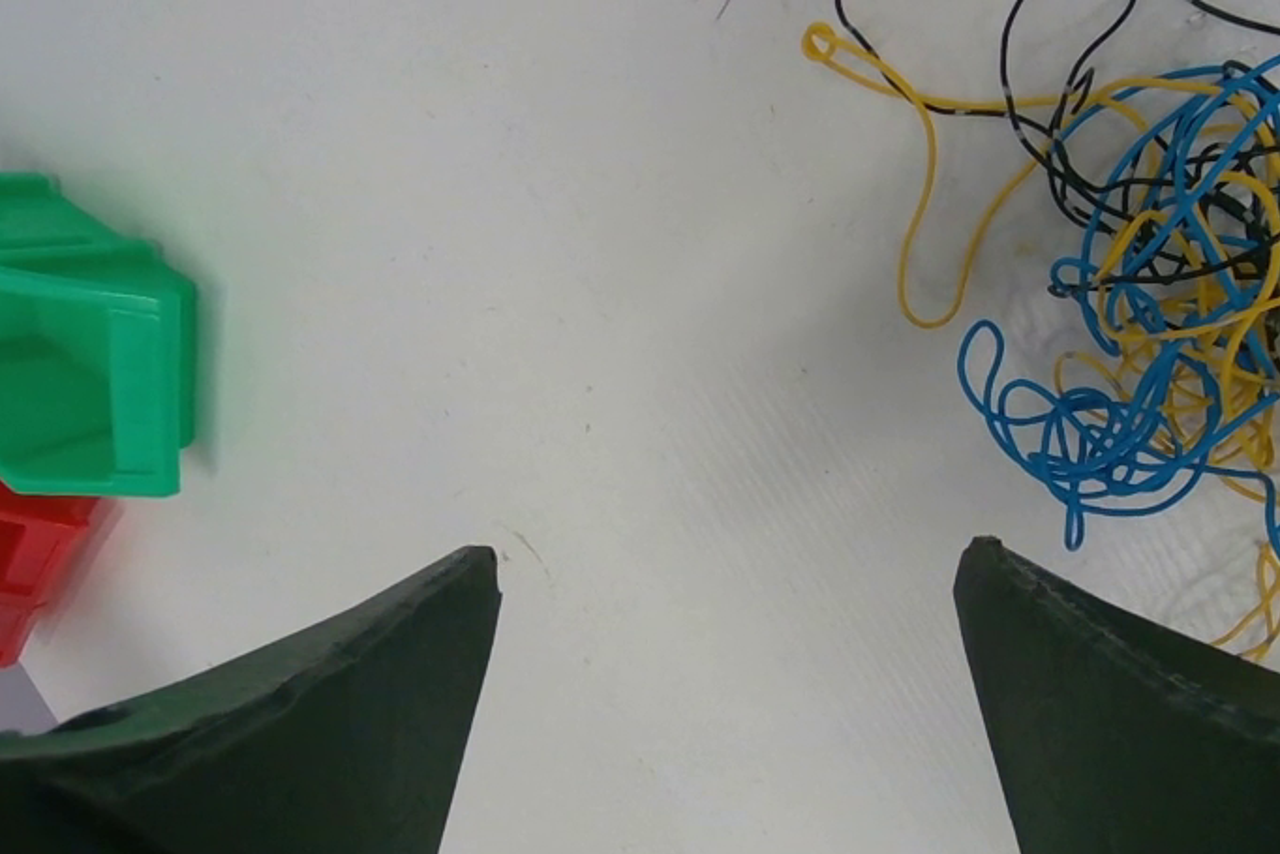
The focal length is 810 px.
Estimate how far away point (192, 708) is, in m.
0.074
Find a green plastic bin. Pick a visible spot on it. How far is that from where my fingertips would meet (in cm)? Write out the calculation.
Where the fingertips would meet: at (726, 555), depth ≈ 14.9 cm
Green plastic bin: at (87, 427), depth ≈ 44.4 cm
Ahead = object depth − fingertip depth = 44.4 − 14.9 = 29.5 cm
Right of the fingertips ≈ -35.6 cm
Down from the fingertips ≈ -3.5 cm
Total distance = √(ahead² + right² + down²) = √(29.5² + (-35.6)² + (-3.5)²) = 46.4 cm
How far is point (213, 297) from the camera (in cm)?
41.7
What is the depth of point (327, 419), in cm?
40.4
